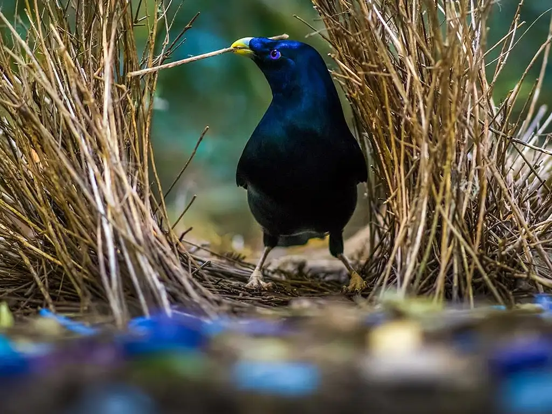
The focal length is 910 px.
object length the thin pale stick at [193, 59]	11 cm
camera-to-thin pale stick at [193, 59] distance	63 cm
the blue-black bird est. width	10 cm
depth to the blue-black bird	74 cm
